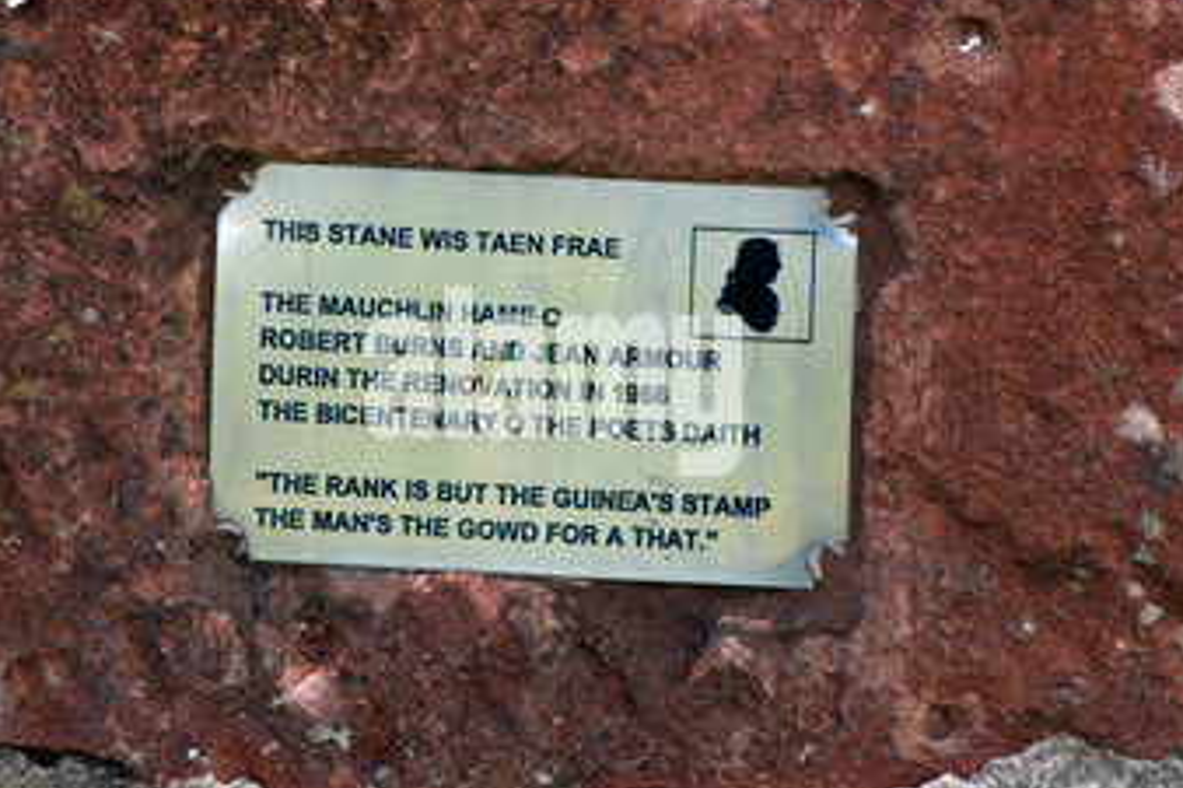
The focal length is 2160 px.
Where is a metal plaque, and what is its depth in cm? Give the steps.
Location: (533, 376)
Opposite edges: (218, 355), (848, 390)
Size in the image = √((848 − 218)² + (390 − 355)²) = 631 px
Actual size ≈ 15.0 cm
Depth = focal length × actual size ÷ size in the image = 2160 × 15.0 ÷ 631 = 51.3 cm
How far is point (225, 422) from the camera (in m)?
0.514
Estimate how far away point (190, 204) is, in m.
0.511
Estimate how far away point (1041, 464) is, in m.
0.500
